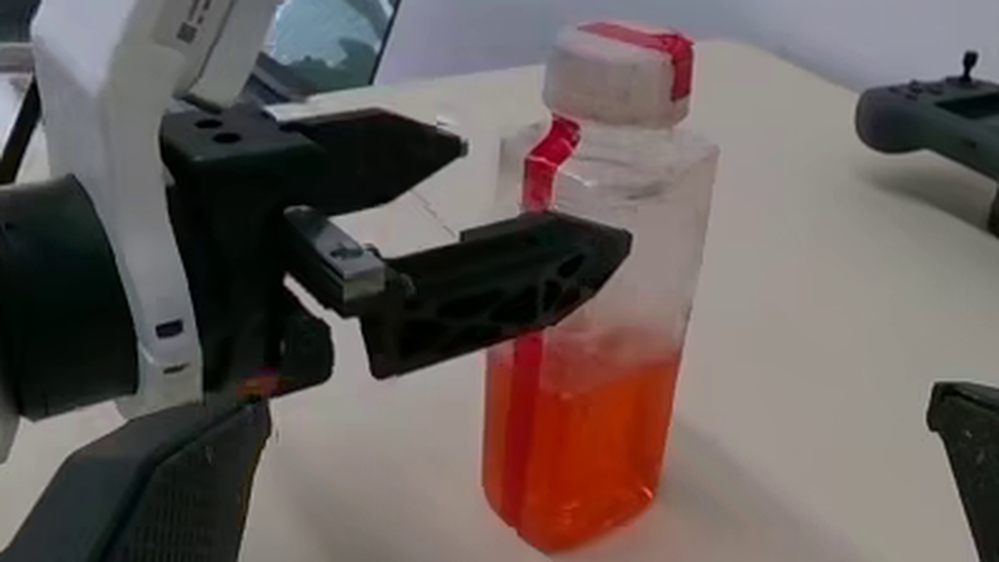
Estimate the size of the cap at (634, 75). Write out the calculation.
Real span ≈ 3.9 cm
Edge pixels: (549, 66), (691, 81)
Span in the image = √((691 − 549)² + (81 − 66)²) = 143 px
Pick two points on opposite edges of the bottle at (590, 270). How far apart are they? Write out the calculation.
Real span ≈ 16.2 cm
Edge pixels: (546, 550), (630, 25)
Span in the image = √((630 − 546)² + (550 − 25)²) = 532 px
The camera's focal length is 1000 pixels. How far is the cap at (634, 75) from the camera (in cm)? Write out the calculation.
Depth = focal length × real span ÷ span in the image = 1000 × 3.9 ÷ 143 = 27.3 cm
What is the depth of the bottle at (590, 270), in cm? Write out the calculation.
Depth = focal length × real span ÷ span in the image = 1000 × 16.2 ÷ 532 = 30.5 cm
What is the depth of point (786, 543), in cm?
32.9
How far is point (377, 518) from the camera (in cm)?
32.7
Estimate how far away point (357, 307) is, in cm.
19.7
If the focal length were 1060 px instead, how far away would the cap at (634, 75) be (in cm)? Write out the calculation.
Depth = focal length × real span ÷ span in the image = 1060 × 3.9 ÷ 143 = 28.9 cm
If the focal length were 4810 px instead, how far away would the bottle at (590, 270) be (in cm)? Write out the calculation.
Depth = focal length × real span ÷ span in the image = 4810 × 16.2 ÷ 532 = 146.5 cm
